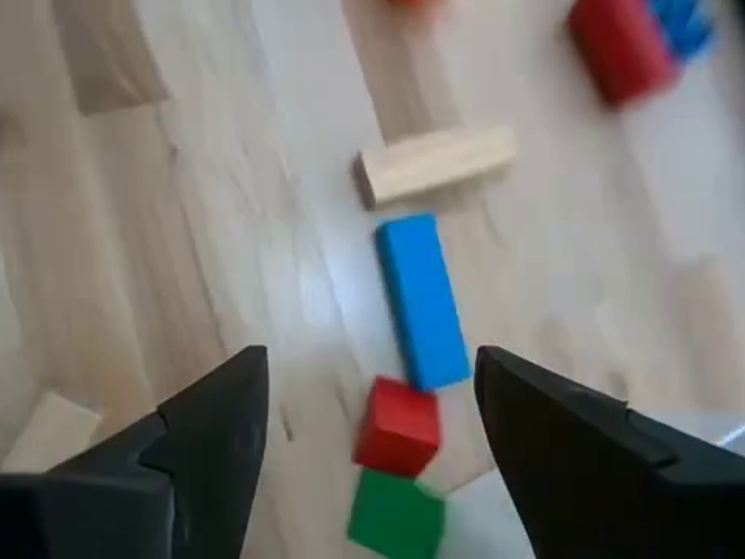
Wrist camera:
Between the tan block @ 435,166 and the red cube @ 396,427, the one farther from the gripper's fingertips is the tan block.
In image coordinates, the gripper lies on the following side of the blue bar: left.
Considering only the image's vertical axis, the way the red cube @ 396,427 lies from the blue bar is down.
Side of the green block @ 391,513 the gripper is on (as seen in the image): left
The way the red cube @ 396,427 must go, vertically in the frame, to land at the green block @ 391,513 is down.
